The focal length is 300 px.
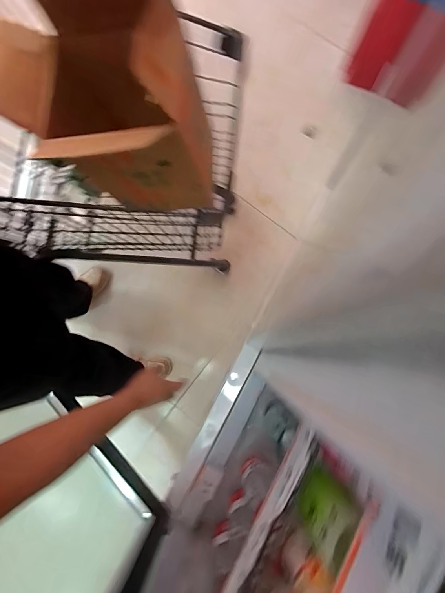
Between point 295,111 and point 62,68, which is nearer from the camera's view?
point 62,68

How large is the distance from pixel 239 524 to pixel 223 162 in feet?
2.901

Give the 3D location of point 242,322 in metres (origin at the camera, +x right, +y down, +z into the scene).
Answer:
(0.070, 0.092, 1.053)

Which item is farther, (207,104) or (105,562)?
(105,562)

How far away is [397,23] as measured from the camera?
0.923m

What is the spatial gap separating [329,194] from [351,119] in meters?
0.298

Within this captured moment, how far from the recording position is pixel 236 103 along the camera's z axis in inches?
26.19

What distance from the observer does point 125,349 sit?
100.6 cm

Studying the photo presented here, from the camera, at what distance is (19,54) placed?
45.3cm

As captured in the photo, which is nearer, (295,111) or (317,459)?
(317,459)

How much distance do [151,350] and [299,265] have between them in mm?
612

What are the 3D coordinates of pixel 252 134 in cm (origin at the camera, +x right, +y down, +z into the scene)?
(11.7, -63.5, 116.5)

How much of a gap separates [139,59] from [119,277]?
774mm

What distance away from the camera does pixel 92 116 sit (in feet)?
1.769

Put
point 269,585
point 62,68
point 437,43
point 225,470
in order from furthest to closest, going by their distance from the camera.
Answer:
point 437,43 > point 225,470 > point 62,68 > point 269,585

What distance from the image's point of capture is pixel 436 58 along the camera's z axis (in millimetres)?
927

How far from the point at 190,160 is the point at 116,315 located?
0.672 meters

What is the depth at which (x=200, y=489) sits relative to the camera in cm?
78.4

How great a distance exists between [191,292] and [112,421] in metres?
0.687

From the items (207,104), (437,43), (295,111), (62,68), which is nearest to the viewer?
(62,68)

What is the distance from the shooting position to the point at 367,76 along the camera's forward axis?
3.616ft

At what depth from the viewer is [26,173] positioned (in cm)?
73.6

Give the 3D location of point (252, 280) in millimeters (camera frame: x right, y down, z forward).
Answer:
(112, -59, 1097)
